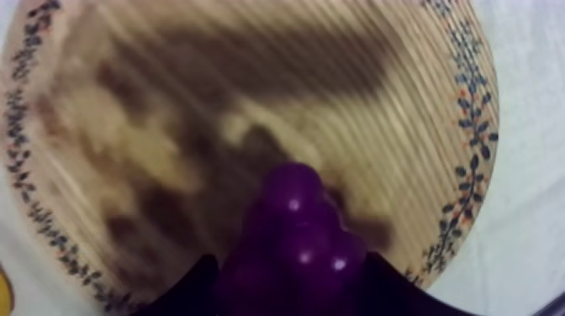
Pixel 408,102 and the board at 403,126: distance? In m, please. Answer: about 0.013 meters
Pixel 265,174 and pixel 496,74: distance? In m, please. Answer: about 0.152 meters
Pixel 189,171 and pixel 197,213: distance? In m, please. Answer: about 0.027 meters
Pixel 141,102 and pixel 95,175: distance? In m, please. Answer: about 0.062 meters
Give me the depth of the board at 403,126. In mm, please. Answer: about 168 millimeters
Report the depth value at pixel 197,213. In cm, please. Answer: about 19.0 centimeters
